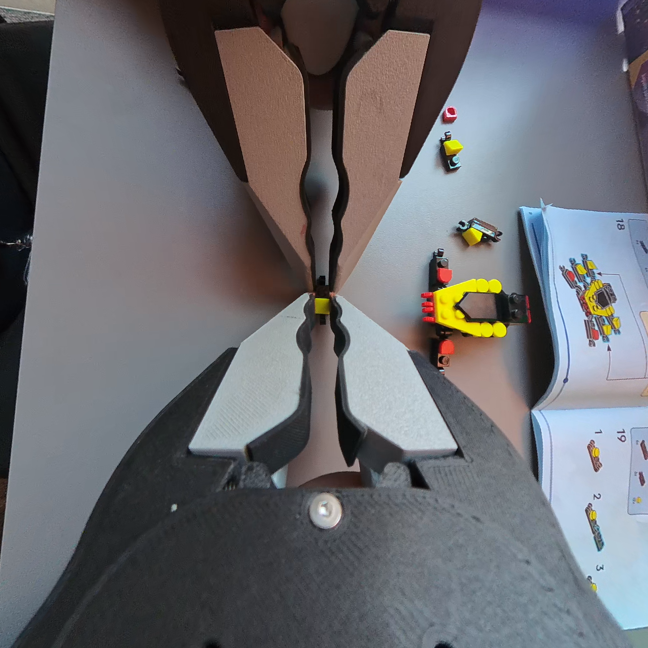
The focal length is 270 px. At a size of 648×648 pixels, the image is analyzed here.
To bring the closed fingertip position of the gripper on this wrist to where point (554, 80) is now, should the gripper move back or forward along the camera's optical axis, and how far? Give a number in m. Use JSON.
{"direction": "forward", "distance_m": 0.031}

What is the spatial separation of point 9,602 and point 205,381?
17.0 centimetres

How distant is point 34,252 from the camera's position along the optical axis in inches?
5.52

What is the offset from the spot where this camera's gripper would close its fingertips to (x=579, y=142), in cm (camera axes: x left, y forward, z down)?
(-17.3, 3.1, -10.8)

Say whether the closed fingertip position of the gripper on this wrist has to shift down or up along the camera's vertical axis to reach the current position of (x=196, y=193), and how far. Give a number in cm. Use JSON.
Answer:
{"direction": "up", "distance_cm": 5.9}

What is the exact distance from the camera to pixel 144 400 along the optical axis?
5.62 inches

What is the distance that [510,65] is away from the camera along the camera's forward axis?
18.1 centimetres

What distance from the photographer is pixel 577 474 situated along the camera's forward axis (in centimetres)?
16.5

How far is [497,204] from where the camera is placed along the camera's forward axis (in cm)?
17.4

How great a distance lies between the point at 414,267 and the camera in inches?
6.51

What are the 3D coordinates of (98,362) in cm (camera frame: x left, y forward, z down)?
(11.7, 14.1, 2.0)

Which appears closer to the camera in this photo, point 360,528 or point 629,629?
point 360,528

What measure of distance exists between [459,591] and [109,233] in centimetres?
19.2

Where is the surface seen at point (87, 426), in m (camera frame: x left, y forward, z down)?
(0.121, 0.139, 0.052)

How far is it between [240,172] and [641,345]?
0.238 metres

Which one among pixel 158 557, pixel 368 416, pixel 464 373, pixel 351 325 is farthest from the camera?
pixel 464 373

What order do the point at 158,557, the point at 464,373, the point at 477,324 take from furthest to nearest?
the point at 464,373
the point at 477,324
the point at 158,557

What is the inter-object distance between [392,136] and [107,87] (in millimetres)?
165

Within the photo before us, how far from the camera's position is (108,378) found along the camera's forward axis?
14.1 cm

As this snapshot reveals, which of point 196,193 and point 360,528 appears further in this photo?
point 196,193

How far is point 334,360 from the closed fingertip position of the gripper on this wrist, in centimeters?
3.6

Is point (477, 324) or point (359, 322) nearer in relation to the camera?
point (359, 322)

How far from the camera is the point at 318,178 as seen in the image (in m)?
0.161

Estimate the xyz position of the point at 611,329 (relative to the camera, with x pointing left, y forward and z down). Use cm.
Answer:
(-16.9, 16.0, 0.3)

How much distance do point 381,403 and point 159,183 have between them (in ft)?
0.537

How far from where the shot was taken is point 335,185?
0.532ft

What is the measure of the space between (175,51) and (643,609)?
0.365 meters
